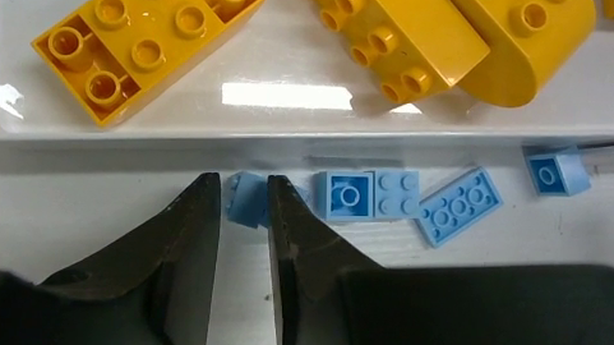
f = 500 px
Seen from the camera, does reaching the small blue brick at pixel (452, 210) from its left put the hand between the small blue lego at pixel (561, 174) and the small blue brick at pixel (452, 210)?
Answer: no
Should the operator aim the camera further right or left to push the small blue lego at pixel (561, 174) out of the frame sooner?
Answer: left
